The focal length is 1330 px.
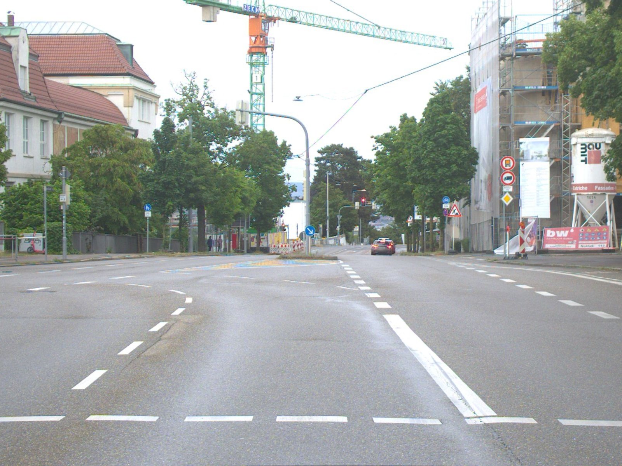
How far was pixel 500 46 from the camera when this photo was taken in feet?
259

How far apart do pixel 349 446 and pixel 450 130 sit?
222 feet

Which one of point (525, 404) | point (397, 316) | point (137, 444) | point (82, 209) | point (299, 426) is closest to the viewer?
point (137, 444)

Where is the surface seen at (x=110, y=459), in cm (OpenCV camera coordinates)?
(-123, 138, 817)

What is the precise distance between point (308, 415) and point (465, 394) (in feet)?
6.62

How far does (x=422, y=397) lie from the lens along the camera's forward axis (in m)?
11.2

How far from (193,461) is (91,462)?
62 centimetres

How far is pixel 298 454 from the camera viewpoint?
27.9ft

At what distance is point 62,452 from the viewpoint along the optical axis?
8.44 m

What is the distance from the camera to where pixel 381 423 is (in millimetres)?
9725

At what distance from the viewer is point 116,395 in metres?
11.2

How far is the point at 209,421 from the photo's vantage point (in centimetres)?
984

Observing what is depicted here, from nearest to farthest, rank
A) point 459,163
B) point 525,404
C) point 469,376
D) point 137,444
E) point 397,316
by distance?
point 137,444 → point 525,404 → point 469,376 → point 397,316 → point 459,163

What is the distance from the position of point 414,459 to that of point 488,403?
2615 mm

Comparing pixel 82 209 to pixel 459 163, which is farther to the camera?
pixel 459 163

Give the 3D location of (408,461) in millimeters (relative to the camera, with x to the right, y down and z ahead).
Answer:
(618, 1432, 8394)

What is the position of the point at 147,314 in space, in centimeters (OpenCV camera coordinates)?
(-254, 127, 2079)

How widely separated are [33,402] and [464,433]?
3.64 metres

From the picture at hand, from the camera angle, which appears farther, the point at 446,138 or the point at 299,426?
the point at 446,138

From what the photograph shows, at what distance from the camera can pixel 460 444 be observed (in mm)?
8988

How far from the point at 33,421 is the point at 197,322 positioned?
363 inches

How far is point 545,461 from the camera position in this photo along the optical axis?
8.22 m

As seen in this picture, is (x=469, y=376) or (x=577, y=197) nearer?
(x=469, y=376)
